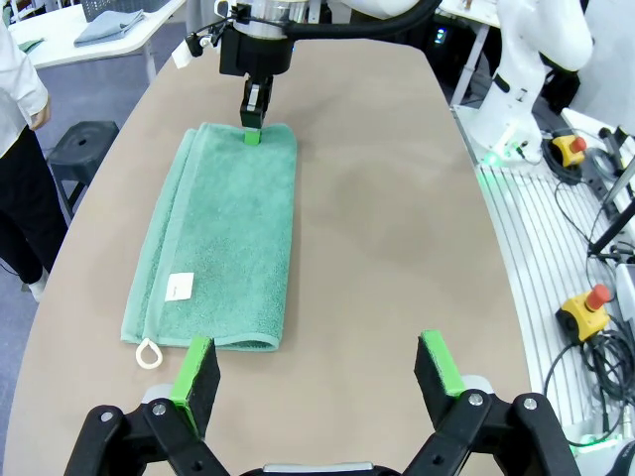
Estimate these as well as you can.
- Which of the point at (611, 390) and the point at (334, 367) is at the greater distance from the camera? Use a full sentence.
- Comparing how far the point at (611, 390) and the point at (334, 367) are from the camera, the farther is the point at (611, 390).
- Which of the point at (100, 336) and the point at (104, 261) is at the greater distance from the camera? Use a full sentence.
- Comparing how far the point at (100, 336) and the point at (104, 261) are from the camera, the farther is the point at (104, 261).
- Which of the point at (253, 300) and the point at (459, 29) is at the greater distance from the camera? Use a full sentence.
- Comparing how far the point at (253, 300) and the point at (459, 29) are from the camera, the farther is the point at (459, 29).
- Depth of the point at (35, 422) from the viewer? No need to be exact. Use a full sentence.
- Looking through the camera, the point at (35, 422) is about 267 millimetres away.
- Report the point-to-point distance between the point at (100, 336) and the point at (611, 390). No need to be exact. Use a full sentence.
- The distance from the point at (100, 336) to the point at (611, 390) is 789 millimetres.
- If I drew a straight line from the point at (35, 422) to the point at (334, 367), how long would it be? No need to be exact. Use a full sentence.
- From the point at (35, 422) to the point at (334, 367) it is 341 millimetres.
